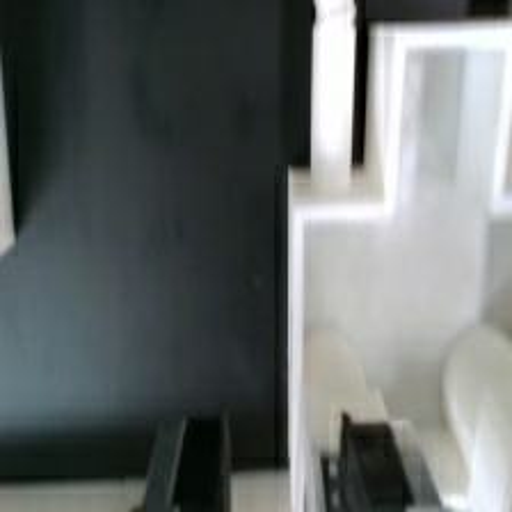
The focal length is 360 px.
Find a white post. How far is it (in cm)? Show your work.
Position in the image: (334, 30)
Endpoints: (311, 96), (352, 97)
Size in pixels = sqrt((352 - 311)**2 + (97 - 96)**2) = 41 px
Actual size ~ 1.5 cm
Distance = focal length * actual size / size in pixels = 360 * 1.5 / 41 = 13.2 cm
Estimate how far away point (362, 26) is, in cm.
14.1
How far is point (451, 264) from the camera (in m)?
0.156
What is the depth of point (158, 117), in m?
0.149
